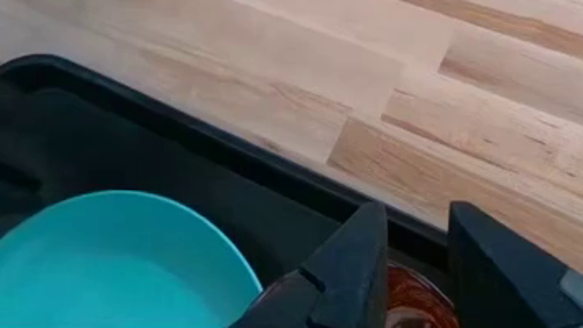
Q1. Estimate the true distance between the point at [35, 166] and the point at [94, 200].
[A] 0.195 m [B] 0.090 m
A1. B

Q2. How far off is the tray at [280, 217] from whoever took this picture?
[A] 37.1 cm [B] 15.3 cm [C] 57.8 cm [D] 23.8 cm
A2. A

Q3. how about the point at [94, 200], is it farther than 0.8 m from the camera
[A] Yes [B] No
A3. B

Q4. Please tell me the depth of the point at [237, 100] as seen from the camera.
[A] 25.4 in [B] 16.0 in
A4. B

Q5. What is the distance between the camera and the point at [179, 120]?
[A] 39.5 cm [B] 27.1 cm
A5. A

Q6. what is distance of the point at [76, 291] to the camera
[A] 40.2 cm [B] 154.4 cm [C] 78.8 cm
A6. A

